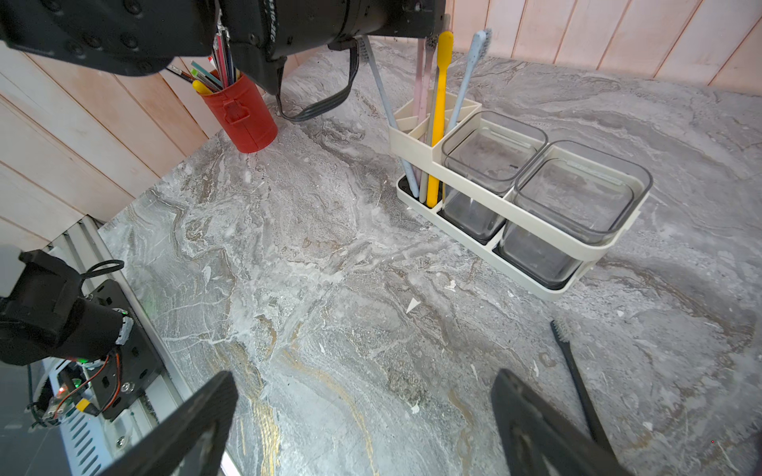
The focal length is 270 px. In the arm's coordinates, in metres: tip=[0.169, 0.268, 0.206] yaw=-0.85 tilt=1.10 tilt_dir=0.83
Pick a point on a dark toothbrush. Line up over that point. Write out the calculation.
Dark toothbrush: pixel (573, 371)
Where the gripper would land: (413, 420)
Gap right in the picture ≈ 0.148 m
Gap up in the picture ≈ 0.034 m
Picture right, in the arm's axes = (cos(yaw), sin(yaw)) = (cos(-0.85), sin(-0.85)) = (0.660, -0.751)
Picture up, in the arm's axes = (-sin(yaw), cos(yaw)) = (0.751, 0.660)
Move = gap right × picture right + gap up × picture up = 0.148 × (0.660, -0.751) + 0.034 × (0.751, 0.660) = (0.123, -0.089) m
New position = tip + move = (0.169, 0.268) + (0.123, -0.089) = (0.292, 0.179) m
Distance to move = √(0.123² + (-0.089)²) = 0.152 m
Lined up already (within 0.02 m)? 0.152 ≥ 0.02, so no
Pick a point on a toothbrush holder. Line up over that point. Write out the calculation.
Toothbrush holder: pixel (412, 152)
Where the gripper would land: (413, 420)
Gap right in the picture ≈ 0.030 m
Gap up in the picture ≈ 0.232 m
Picture right, in the arm's axes = (cos(yaw), sin(yaw)) = (cos(-0.85), sin(-0.85)) = (0.660, -0.751)
Picture up, in the arm's axes = (-sin(yaw), cos(yaw)) = (0.751, 0.660)
Move = gap right × picture right + gap up × picture up = 0.030 × (0.660, -0.751) + 0.232 × (0.751, 0.660) = (0.194, 0.131) m
New position = tip + move = (0.169, 0.268) + (0.194, 0.131) = (0.363, 0.399) m
Distance to move = √(0.194² + 0.131²) = 0.234 m
Lined up already (within 0.02 m)? 0.234 ≥ 0.02, so no
